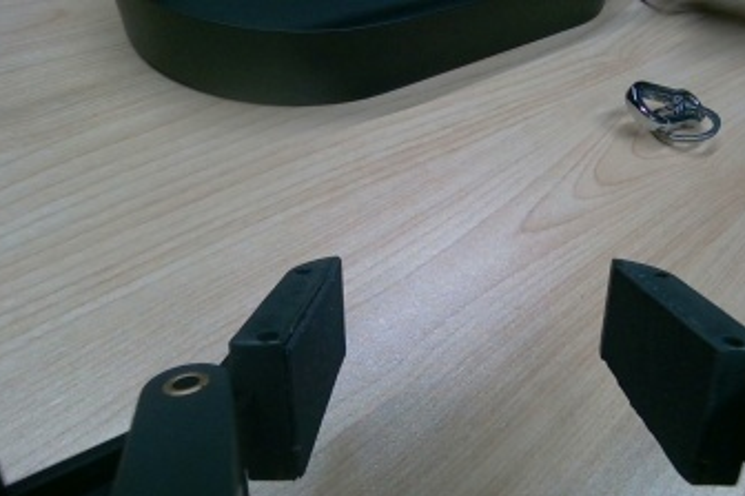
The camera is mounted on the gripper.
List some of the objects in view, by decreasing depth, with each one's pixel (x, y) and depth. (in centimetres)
silver metal ring: [675, 116], 21.3 cm
black oval tray: [260, 52], 17.9 cm

